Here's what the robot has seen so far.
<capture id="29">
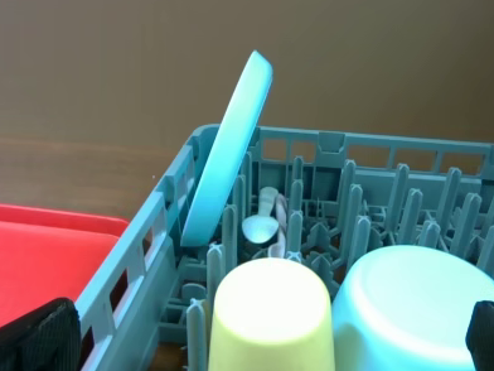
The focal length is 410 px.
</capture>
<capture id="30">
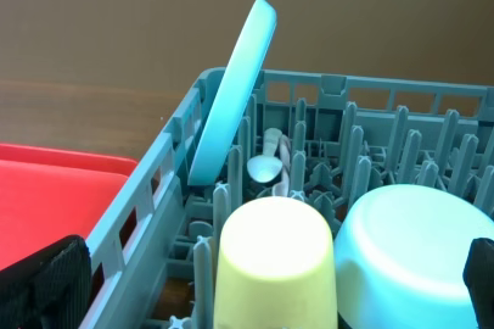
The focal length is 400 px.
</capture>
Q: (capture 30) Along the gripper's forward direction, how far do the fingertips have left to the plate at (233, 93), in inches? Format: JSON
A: {"answer_in": 7.9}
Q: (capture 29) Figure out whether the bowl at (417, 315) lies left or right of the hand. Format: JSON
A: {"answer": "right"}
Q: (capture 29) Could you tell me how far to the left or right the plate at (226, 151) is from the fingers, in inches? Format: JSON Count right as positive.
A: {"right_in": -1.4}
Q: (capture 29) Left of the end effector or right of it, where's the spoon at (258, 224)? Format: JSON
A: {"answer": "left"}
